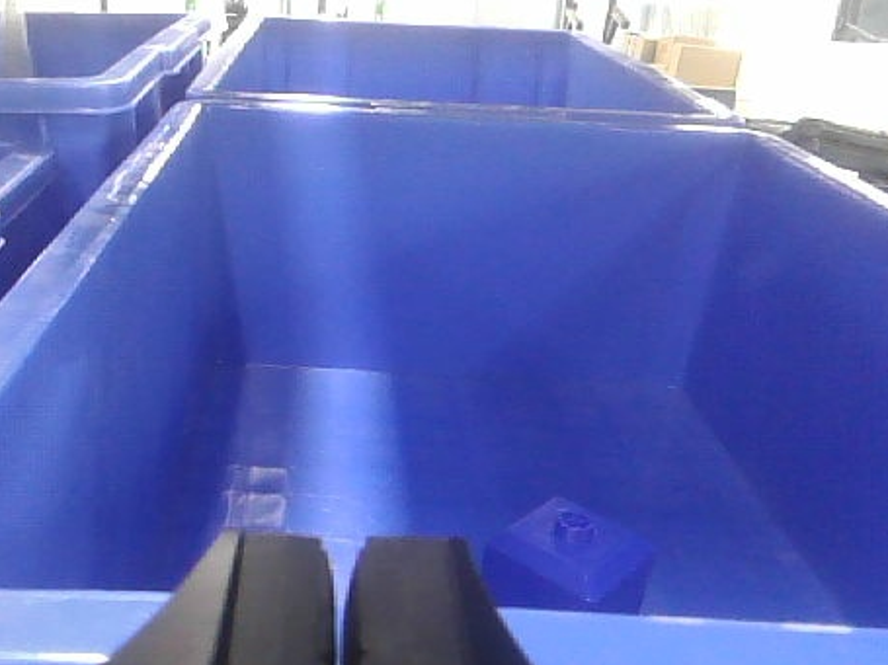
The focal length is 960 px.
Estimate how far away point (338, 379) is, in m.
0.611
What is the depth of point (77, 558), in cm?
29.1
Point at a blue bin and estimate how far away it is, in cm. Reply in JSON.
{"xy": [342, 63], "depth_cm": 94.5}
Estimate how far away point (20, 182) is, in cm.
40.9
